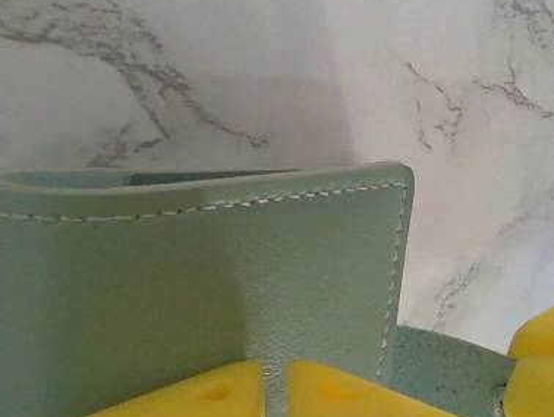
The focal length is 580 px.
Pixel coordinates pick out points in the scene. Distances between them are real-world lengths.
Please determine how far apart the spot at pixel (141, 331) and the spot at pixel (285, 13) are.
~61 millimetres

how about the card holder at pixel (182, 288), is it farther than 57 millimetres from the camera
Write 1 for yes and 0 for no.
1

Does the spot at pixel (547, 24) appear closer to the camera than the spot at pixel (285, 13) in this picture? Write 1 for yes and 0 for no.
0

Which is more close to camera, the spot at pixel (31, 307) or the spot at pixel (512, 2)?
The spot at pixel (31, 307)

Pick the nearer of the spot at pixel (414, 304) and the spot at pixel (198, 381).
The spot at pixel (198, 381)

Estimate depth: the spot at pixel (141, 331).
~76 millimetres

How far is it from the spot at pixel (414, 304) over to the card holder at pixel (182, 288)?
~93 millimetres

